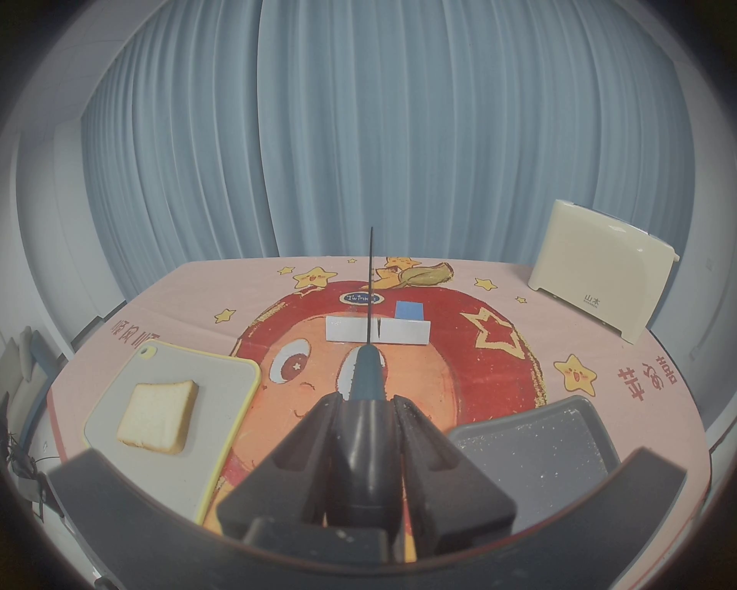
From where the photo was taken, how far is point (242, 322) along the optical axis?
255 millimetres

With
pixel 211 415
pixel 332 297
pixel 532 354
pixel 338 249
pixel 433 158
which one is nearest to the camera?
pixel 211 415

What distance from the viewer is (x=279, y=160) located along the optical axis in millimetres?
731

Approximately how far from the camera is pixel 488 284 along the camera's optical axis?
31.1 cm

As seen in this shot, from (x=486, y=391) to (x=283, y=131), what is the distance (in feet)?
3.489

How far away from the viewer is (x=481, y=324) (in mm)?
233

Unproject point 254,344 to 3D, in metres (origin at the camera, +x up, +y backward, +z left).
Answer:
(-0.061, -0.220, 0.140)

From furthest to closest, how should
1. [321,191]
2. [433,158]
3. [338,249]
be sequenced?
1. [338,249]
2. [321,191]
3. [433,158]

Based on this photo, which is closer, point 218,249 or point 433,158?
point 433,158

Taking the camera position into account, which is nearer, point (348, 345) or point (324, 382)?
point (324, 382)

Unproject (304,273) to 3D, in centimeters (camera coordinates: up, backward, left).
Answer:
(4.1, -37.1, 12.2)

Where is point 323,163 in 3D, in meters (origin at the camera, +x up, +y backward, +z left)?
(0.564, -0.752, 0.195)

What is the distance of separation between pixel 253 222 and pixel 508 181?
1200mm

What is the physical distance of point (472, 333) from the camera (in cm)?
22.1

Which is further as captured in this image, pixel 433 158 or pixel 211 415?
pixel 433 158

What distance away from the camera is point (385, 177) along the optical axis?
740 mm

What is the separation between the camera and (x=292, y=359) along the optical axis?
0.202m

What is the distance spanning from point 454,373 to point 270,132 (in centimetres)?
104.0

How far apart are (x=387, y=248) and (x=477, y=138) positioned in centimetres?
61.5

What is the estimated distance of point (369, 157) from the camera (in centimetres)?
70.2

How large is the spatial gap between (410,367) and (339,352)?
7.6 centimetres

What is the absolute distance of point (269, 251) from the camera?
0.973 m

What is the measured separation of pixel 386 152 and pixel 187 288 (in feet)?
2.628
